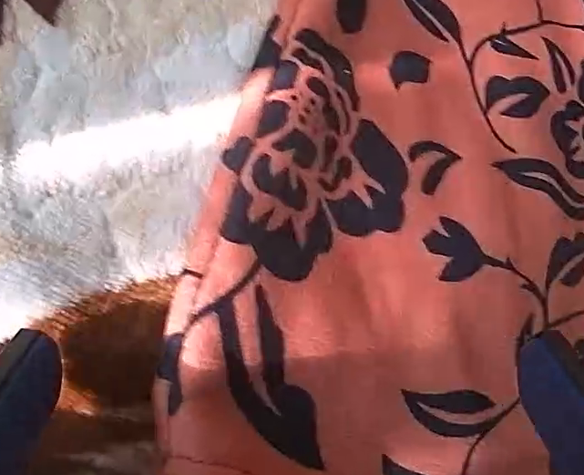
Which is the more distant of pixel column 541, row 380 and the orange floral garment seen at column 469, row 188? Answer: the orange floral garment seen at column 469, row 188
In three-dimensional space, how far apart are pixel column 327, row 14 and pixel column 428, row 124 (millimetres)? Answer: 46 mm
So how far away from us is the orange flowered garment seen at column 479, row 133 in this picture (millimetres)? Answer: 176 mm
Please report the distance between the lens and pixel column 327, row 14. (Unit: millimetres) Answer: 155 mm
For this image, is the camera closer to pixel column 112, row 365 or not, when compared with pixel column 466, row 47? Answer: yes
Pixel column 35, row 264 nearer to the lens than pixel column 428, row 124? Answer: yes
